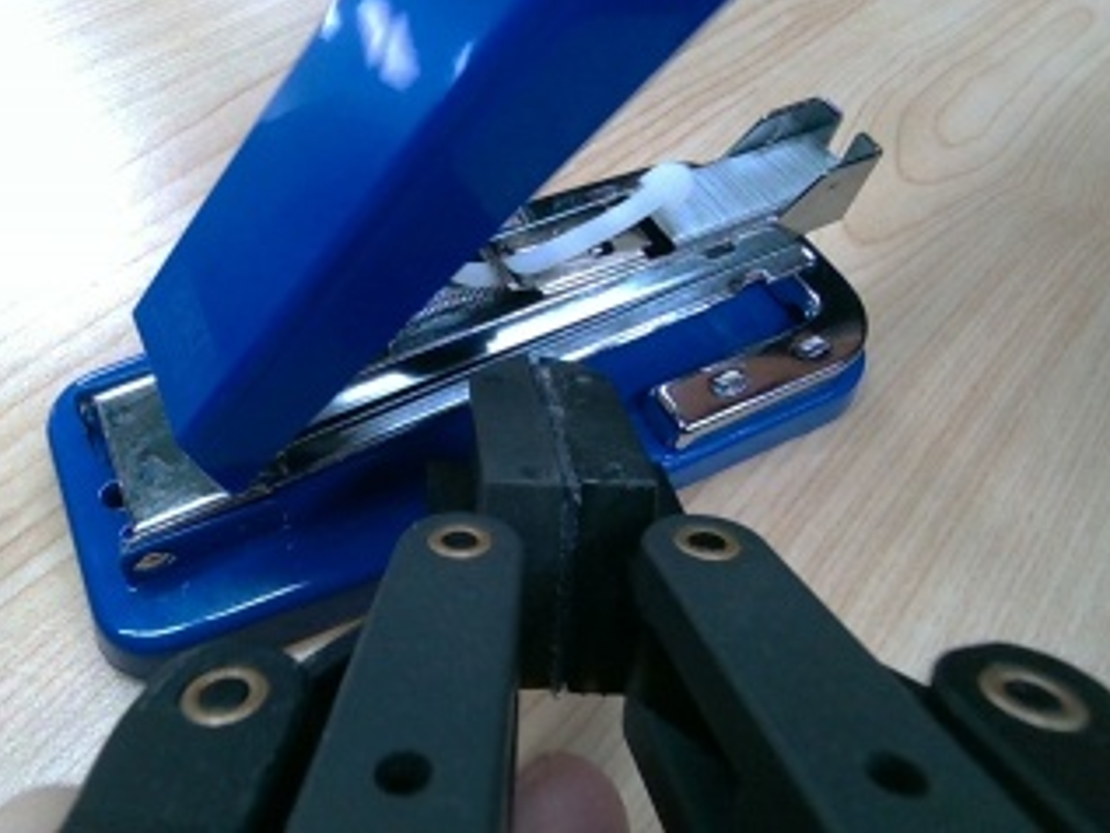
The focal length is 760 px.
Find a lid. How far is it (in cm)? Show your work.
Location: (446, 92)
Opposite edges: (294, 66), (479, 247)
Span in the image = √((479 − 294)² + (247 − 66)²) = 259 px
Actual span ≈ 2.4 cm
Depth = focal length × actual span / span in the image = 760 × 2.4 / 259 = 7.0 cm
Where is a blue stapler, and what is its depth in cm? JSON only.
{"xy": [369, 271], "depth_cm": 7.0}
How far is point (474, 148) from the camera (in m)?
0.068
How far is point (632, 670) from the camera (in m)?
0.070
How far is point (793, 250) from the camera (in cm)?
11.6
